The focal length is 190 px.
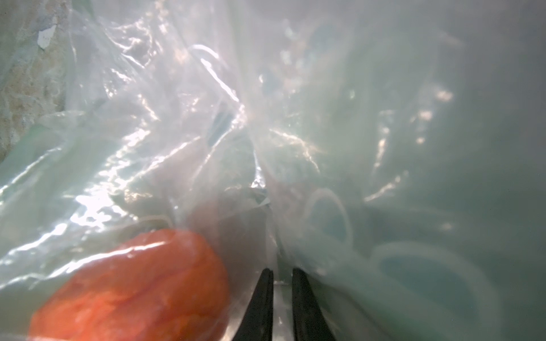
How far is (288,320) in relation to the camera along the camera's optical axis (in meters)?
0.10

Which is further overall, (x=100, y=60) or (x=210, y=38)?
(x=100, y=60)

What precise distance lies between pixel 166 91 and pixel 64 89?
0.240ft

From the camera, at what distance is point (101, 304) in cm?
6.8

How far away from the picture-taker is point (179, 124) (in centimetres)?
8.9

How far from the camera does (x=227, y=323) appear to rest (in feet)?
0.33

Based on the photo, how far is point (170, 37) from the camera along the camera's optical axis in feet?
0.31

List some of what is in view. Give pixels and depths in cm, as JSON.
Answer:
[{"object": "zip-top bag", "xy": [165, 124], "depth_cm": 9.0}]

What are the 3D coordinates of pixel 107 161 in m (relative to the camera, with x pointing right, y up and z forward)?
(-0.080, 0.003, 0.090)

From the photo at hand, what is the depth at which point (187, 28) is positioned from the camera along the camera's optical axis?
3.51 inches

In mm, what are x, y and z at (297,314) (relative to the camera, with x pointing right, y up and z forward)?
(7, -48, 67)

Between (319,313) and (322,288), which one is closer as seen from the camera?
(319,313)

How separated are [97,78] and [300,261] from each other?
148mm

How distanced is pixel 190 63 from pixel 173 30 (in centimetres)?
2.1

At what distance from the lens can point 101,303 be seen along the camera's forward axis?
0.07 m

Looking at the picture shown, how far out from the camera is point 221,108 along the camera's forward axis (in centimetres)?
8.4

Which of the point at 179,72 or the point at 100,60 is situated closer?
the point at 179,72

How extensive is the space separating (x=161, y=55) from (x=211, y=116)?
4.3 cm
